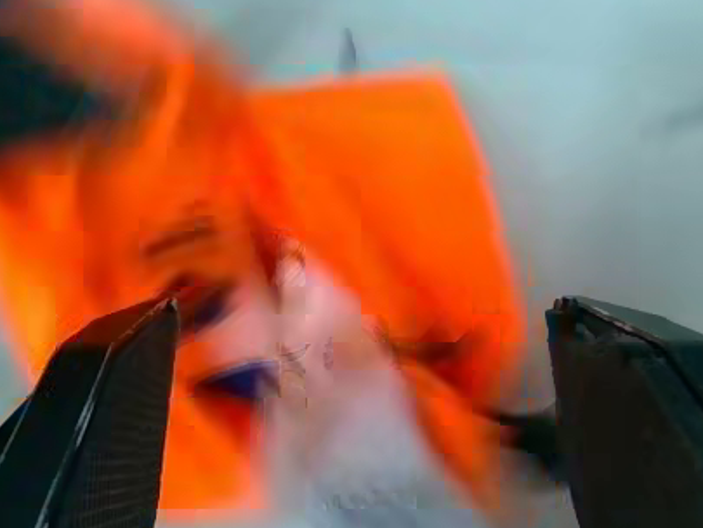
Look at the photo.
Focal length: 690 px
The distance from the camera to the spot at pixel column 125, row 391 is 76 millimeters.
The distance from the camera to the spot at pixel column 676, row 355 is 76 millimeters.
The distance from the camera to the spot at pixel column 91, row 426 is 65 millimeters.
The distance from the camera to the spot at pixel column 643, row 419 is 75 millimeters.
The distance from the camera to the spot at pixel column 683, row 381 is 73 millimeters.
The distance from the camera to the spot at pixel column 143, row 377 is 84 millimeters.
